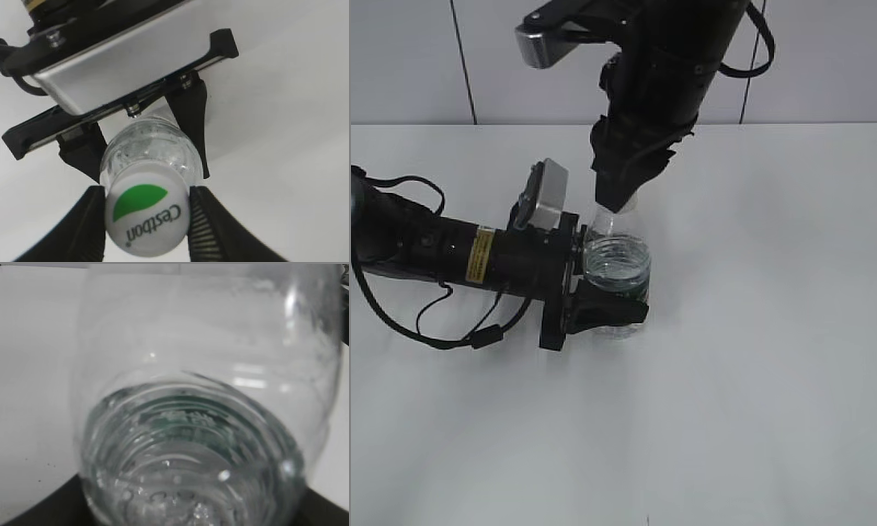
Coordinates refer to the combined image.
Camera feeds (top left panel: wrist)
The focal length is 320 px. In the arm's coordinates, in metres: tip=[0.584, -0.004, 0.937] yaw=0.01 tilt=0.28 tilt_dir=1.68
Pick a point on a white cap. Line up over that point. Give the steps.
White cap: at (146, 220)
Going straight down, the gripper lands at: (148, 210)
Gap right in the image ≈ -0.001 m
Gap up in the image ≈ 0.001 m
Image right, in the arm's axes = (cos(yaw), sin(yaw)) = (cos(0.01), sin(0.01)) = (1.000, 0.010)
Image up, in the arm's axes = (-sin(yaw), cos(yaw)) = (-0.010, 1.000)
Move = gap right * image right + gap up * image up = -0.001 * (1.000, 0.010) + 0.001 * (-0.010, 1.000) = (-0.001, 0.001) m
New position = tip + move = (0.584, -0.004) + (-0.001, 0.001) = (0.583, -0.003) m
Distance to move = sqrt((-0.001)^2 + 0.001^2) = 0.001 m
Lined up before the move (within 0.02 m)? 0.001 < 0.02, so yes
